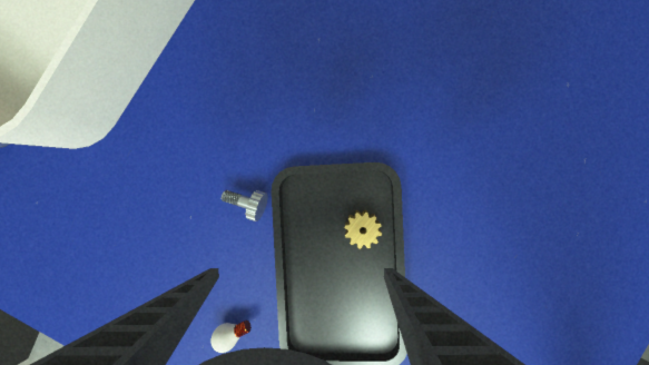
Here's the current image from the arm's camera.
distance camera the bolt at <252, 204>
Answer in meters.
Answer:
Estimated at 0.230 meters.
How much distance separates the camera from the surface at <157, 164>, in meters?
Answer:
The depth is 0.268 meters.
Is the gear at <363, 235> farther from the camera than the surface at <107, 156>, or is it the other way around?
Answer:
The surface at <107, 156> is further.
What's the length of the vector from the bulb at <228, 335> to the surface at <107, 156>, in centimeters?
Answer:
roughly 22.5 centimeters
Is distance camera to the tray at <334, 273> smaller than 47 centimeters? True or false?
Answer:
true
